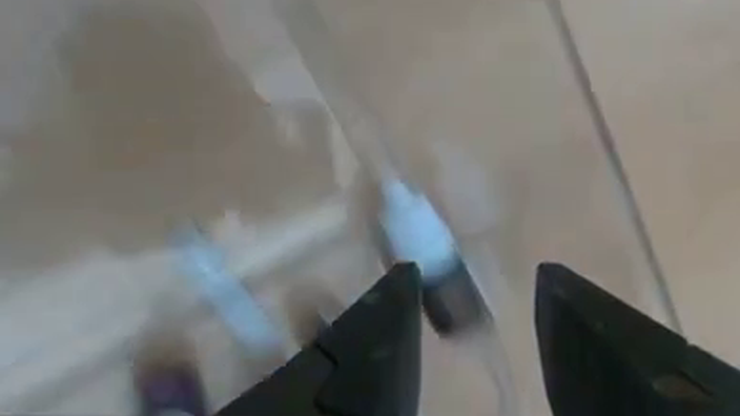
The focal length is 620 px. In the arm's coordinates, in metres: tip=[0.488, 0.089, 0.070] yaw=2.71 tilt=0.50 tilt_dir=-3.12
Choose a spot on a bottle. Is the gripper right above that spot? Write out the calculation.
Bottle: at (418, 247)
Going straight down, the gripper lands at: (335, 224)
Gap right in the image ≈ 0.017 m
Gap up in the image ≈ -0.004 m
Image right, in the arm's axes = (cos(yaw), sin(yaw)) = (cos(2.71), sin(2.71)) = (-0.908, 0.418)
Image up, in the arm's axes = (-sin(yaw), cos(yaw)) = (-0.418, -0.908)
Move = gap right * image right + gap up * image up = 0.017 * (-0.908, 0.418) + (-0.004) * (-0.418, -0.908) = (-0.014, 0.011) m
Goal = tip + move = (0.488, 0.089) + (-0.014, 0.011) = (0.474, 0.100) m
Distance to move = sqrt((-0.014)^2 + 0.011^2) = 0.018 m
Lined up (within 0.02 m)? 0.018 < 0.02, so yes
